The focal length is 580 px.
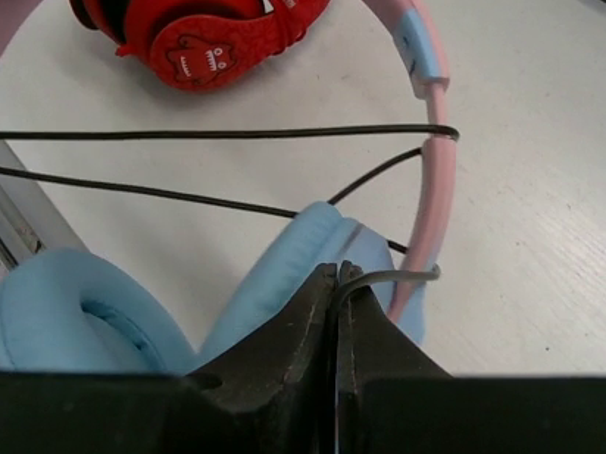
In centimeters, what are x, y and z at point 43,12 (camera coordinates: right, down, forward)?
(-19.8, -16.5, 45.8)

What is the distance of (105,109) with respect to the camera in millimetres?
417

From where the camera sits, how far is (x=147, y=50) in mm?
359

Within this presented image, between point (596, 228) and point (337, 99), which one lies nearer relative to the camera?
point (596, 228)

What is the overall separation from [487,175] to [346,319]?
0.926 feet

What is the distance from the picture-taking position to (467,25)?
1.321 ft

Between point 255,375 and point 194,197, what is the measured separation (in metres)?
0.309

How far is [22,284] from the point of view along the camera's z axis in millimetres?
175

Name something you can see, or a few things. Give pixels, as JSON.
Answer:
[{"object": "black cable", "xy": [186, 134]}]

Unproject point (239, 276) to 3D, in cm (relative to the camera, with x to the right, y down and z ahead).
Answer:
(-3.8, 3.0, 35.8)

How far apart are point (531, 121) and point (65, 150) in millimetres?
316

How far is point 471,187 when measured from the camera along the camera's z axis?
357 millimetres

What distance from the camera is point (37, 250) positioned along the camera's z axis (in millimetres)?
405

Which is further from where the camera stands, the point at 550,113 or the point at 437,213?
the point at 550,113

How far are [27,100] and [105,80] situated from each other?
57 millimetres

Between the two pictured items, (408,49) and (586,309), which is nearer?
(408,49)

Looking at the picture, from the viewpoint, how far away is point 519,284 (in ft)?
1.086

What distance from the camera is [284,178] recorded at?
1.240ft
